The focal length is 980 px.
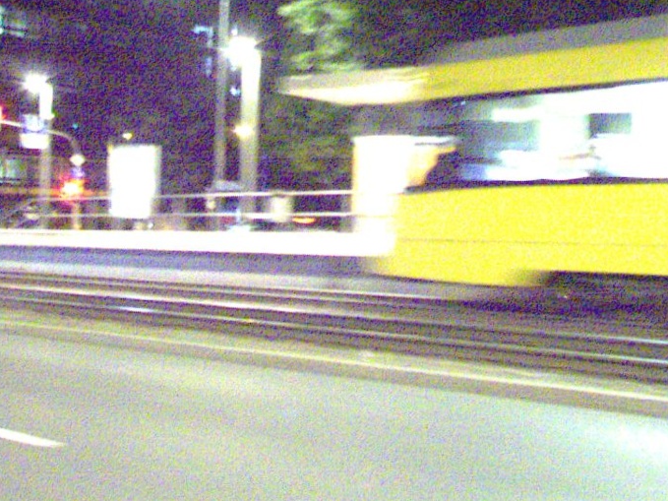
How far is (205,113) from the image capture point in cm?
5173

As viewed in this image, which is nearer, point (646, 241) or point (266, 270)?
point (646, 241)

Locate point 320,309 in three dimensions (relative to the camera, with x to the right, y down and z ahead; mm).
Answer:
(-240, 902, 15654)

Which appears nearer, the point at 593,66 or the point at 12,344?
the point at 12,344

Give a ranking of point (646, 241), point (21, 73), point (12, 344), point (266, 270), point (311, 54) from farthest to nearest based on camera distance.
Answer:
point (21, 73) → point (311, 54) → point (266, 270) → point (646, 241) → point (12, 344)

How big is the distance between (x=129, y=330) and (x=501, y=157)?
5.31 meters

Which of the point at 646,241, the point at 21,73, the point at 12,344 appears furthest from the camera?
the point at 21,73

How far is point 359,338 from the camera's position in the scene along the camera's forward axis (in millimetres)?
10817

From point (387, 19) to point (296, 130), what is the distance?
11.2m

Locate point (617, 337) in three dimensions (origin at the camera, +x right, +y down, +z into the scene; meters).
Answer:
(3.33, 0.99, 12.00)

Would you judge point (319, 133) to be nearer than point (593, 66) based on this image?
No

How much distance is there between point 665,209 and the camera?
11.8 meters

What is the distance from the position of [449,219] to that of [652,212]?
9.22 feet

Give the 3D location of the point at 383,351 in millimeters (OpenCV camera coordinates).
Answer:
(501, 1032, 10446)

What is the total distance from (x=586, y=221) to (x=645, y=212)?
733mm

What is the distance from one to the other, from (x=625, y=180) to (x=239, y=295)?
23.7ft

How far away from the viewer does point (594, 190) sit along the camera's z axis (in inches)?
484

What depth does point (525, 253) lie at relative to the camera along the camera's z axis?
12891 mm

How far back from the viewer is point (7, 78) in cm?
7459

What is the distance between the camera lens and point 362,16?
32.5 meters

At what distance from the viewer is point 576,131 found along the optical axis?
14.8 meters

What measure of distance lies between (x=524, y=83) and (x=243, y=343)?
201 inches

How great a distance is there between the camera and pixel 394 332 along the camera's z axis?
40.4 ft
